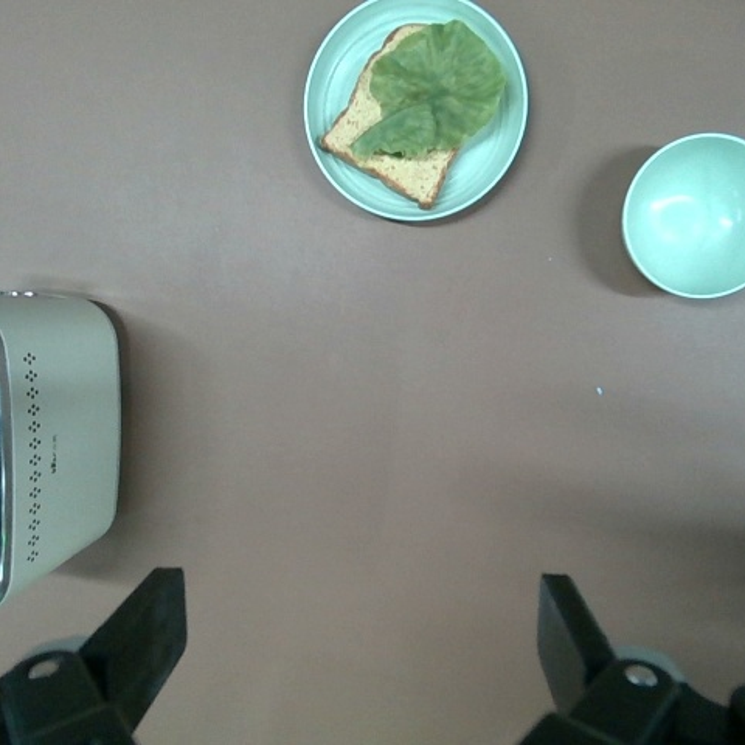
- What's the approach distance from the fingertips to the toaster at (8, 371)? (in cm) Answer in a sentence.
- Looking down the gripper's axis, the fingertips are behind the toaster at (8, 371) by 27.4 cm.
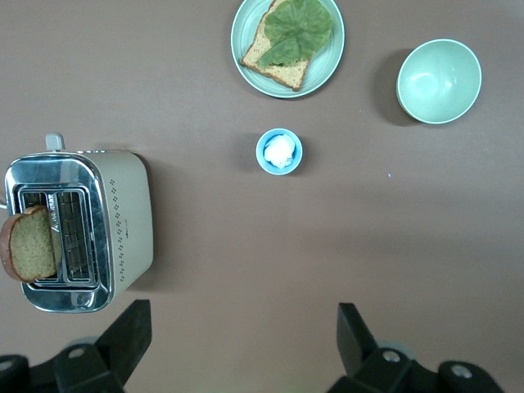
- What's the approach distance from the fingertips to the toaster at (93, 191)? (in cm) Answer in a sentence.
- Looking down the gripper's axis, the fingertips are behind the toaster at (93, 191) by 30.1 cm.
